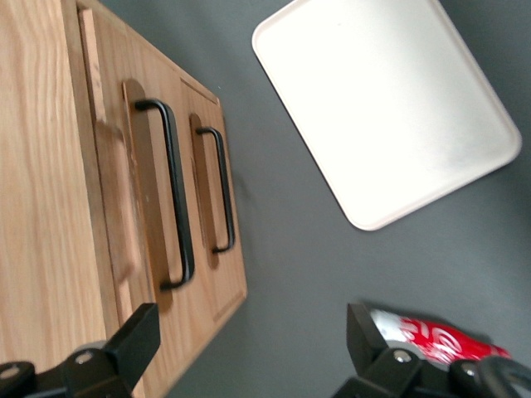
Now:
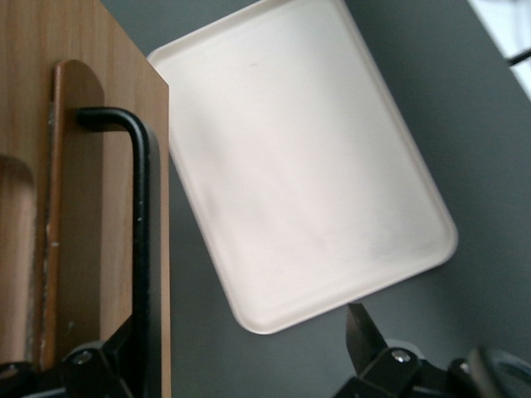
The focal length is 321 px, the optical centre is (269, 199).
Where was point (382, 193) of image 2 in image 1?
[455, 113]
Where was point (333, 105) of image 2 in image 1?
[409, 47]
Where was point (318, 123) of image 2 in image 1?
[397, 65]
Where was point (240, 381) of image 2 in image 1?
[355, 265]
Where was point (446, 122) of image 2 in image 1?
[509, 46]
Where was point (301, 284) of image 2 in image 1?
[395, 191]
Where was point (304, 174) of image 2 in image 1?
[390, 107]
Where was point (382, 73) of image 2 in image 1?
[449, 13]
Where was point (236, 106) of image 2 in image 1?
[328, 60]
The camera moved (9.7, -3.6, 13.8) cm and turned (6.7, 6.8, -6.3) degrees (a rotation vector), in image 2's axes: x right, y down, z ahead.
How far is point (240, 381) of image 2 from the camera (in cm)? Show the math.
Same point in image 1: (355, 265)
Lens distortion: small
Without the rotation = (355, 265) rotated by (-6.7, -6.8, 6.3) degrees = (308, 310)
Parallax in y = 310 − 381 = -71 px
Pixels from centre = 310 − 199 = 111 px
Depth = (focal length × move down − pixels from centre × move ahead) ÷ parallax = (321 × (-3.6) − 111 × 13.8) ÷ (-71) = (-1155.6 − 1531.8) ÷ (-71) = -2687.4 ÷ (-71) = 37.9 cm
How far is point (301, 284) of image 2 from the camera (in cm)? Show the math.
Same point in image 1: (395, 191)
Lens distortion: small
Without the rotation = (395, 191) rotated by (-6.7, -6.8, 6.3) degrees = (352, 240)
Parallax in x = 352 − 301 = 51 px
Pixels from centre = 352 − 269 = 83 px
Depth = (focal length × move right − pixels from centre × move ahead) ÷ parallax = (321 × 9.7 − 83 × 13.8) ÷ 51 = (3113.7 − 1145.4) ÷ 51 = 1968.3 ÷ 51 = 38.6 cm
